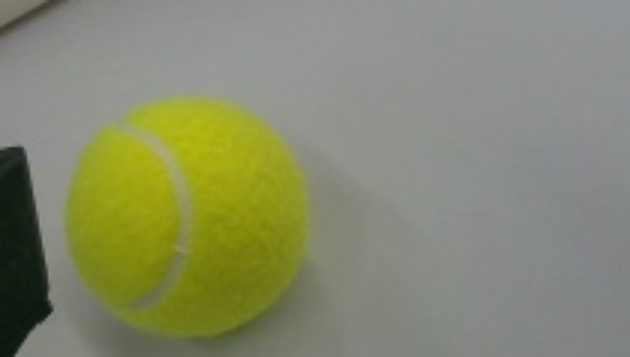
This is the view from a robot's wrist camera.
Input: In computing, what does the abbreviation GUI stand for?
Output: Graphical user interface
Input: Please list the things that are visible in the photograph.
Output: Tennis ball, grey surface, dark object at left edge
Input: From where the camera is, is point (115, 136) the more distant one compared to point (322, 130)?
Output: Nope
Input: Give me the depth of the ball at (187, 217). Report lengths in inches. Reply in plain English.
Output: I'd estimate 6.0 inches.
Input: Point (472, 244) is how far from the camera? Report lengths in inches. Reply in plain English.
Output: Its depth is about 8.0 inches.
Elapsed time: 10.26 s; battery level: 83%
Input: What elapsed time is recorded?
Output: 10.26 s
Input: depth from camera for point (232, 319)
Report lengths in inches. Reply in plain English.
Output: Depth: 6.6 inches.
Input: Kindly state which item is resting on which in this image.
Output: The tennis ball is resting on the grey surface.
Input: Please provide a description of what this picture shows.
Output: A bright yellow tennis ball with a pale curved seam rests on a plain grey surface, with a dark object partly visible at the left edge.
